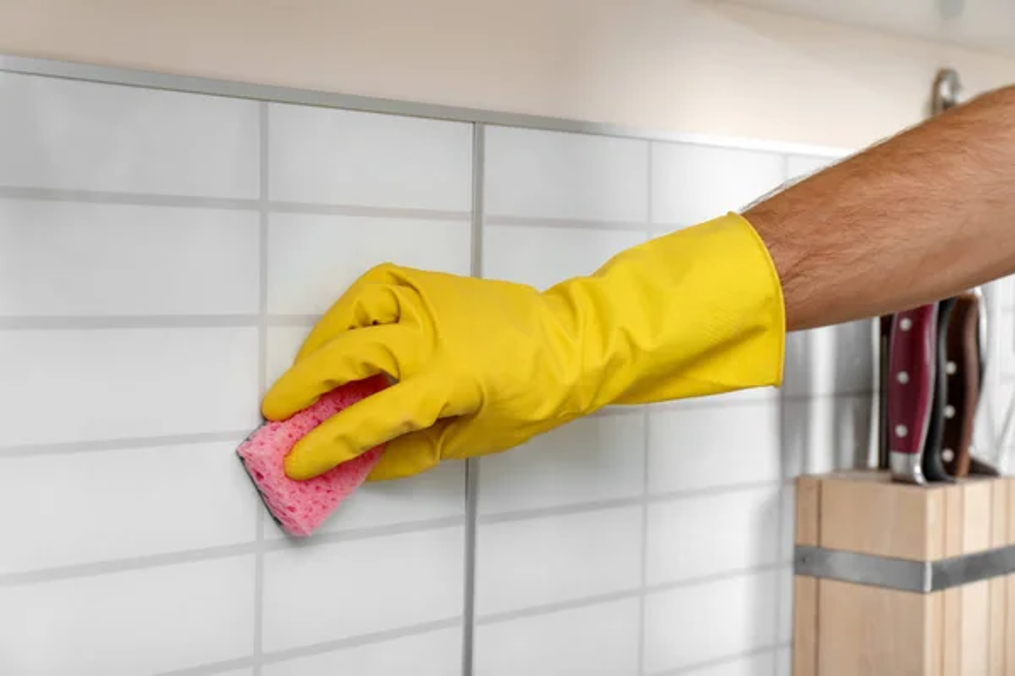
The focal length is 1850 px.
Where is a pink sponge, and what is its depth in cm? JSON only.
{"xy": [313, 490], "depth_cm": 97.2}
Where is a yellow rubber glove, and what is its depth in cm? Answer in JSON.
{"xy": [532, 350], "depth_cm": 91.7}
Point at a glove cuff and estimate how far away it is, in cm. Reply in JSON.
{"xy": [680, 316], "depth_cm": 91.5}
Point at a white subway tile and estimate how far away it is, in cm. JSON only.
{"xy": [369, 159], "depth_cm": 102.8}
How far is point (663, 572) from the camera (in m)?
1.19
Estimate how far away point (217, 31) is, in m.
0.97
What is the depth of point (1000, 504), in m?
1.26
